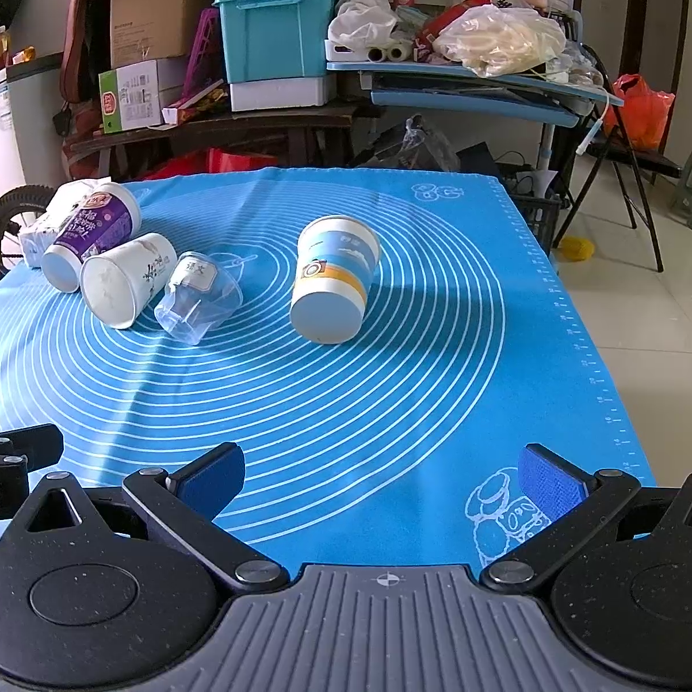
1. How wide should I open the fingers to get around the cartoon-print cup at (334, 278)? No need to be exact.
~52 mm.
2. depth from camera for the blue mat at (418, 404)
No need to be exact.
~258 mm.
3. I need to know which of the purple cup at (92, 234) and the cartoon-print cup at (334, 278) is farther from the camera.
The purple cup.
4. What's the as-the-crow-flies distance from the purple cup at (92, 234) to the white paper cup at (127, 278)? No need to be exact.
~130 mm.
